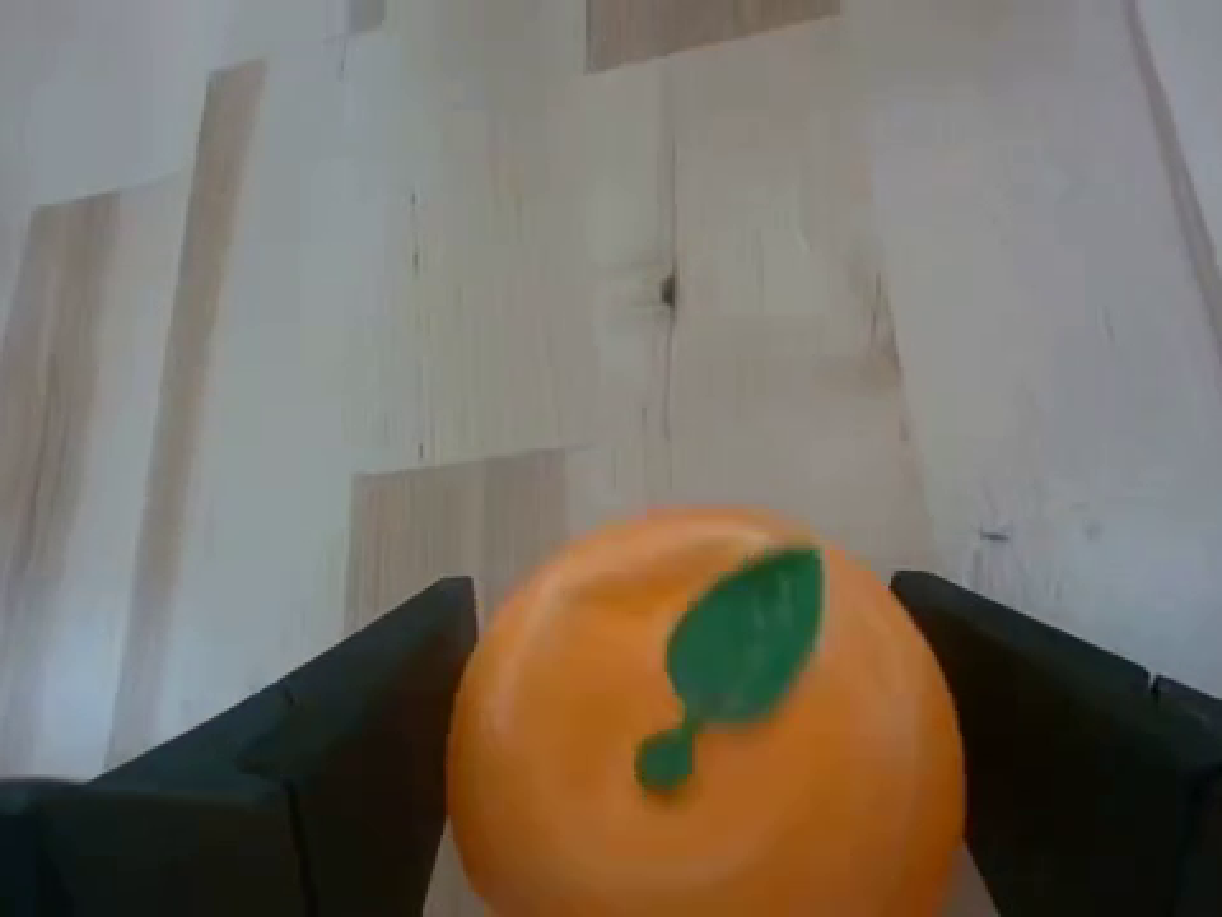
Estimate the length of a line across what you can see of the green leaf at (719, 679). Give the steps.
Real size ≈ 2.5 cm
Edge pixels: (658, 788), (794, 549)
Size in pixels = √((794 - 658)² + (788 - 549)²) = 275 px
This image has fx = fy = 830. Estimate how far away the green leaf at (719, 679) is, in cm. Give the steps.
Depth = focal length × real size / size in pixels = 830 × 2.5 / 275 = 7.5 cm
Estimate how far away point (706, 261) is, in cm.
12.0
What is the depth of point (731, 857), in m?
0.07
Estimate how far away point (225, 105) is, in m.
0.15
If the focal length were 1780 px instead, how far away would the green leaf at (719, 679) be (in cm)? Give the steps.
Depth = focal length × real size / size in pixels = 1780 × 2.5 / 275 = 16.2 cm
